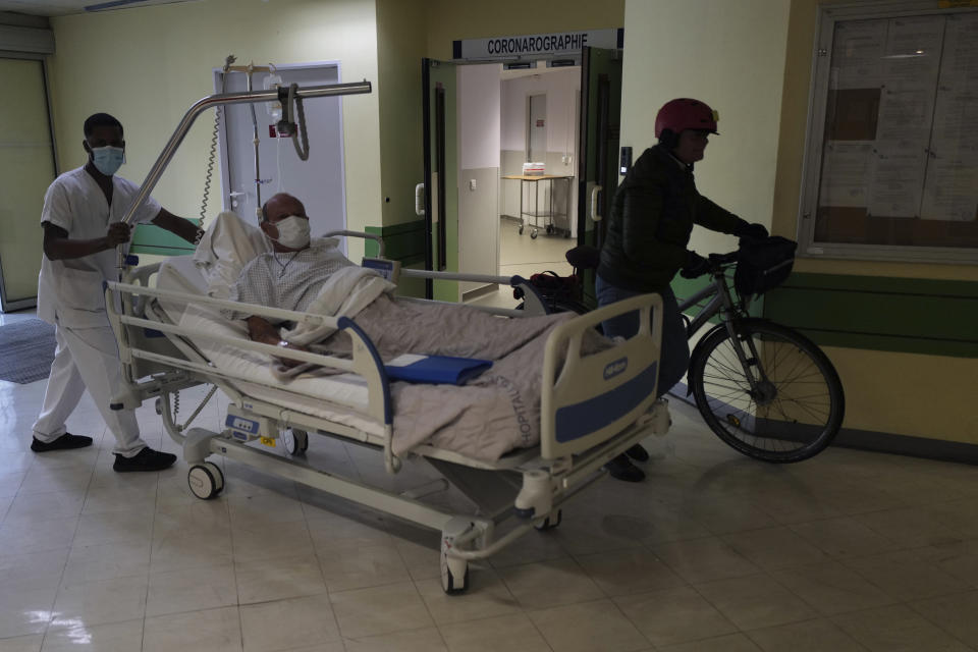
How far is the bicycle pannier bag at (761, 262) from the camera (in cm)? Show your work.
Edges: (735, 266), (793, 265)
True size ~ 24.8 cm
Size in the image = sqrt((793 - 735)**2 + (266 - 265)**2) = 58 px
Focal length ~ 780 px
Depth = focal length * true size / size in the image = 780 * 24.8 / 58 = 333.5 cm
